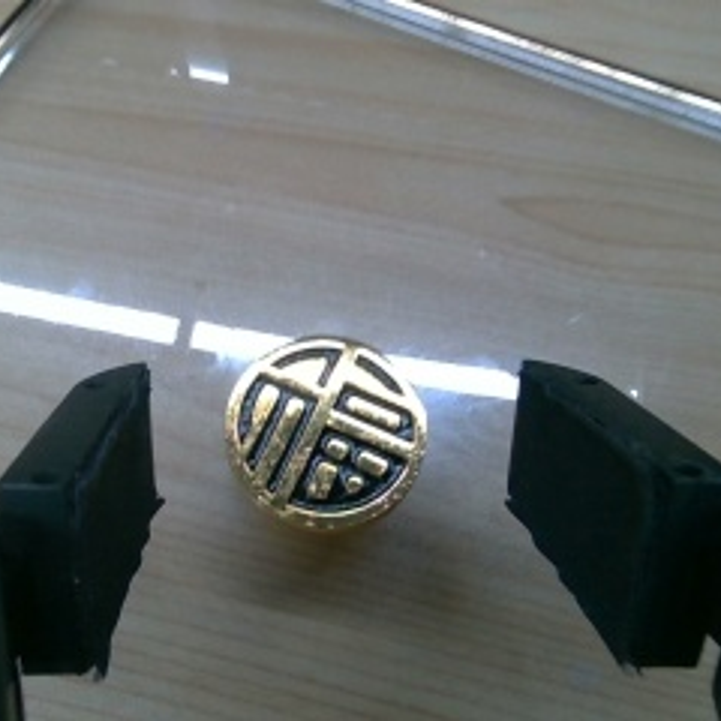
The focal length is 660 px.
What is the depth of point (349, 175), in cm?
16.2
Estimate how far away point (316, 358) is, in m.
0.093
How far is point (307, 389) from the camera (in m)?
0.092
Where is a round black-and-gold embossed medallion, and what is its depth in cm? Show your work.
Pixel: (325, 413)
Edge pixels: (226, 435), (425, 435)
Span in pixels = 425 − 226 = 199 px
Physical span ≈ 2.7 cm
Distance = focal length × physical span / span in pixels = 660 × 2.7 / 199 = 9.0 cm
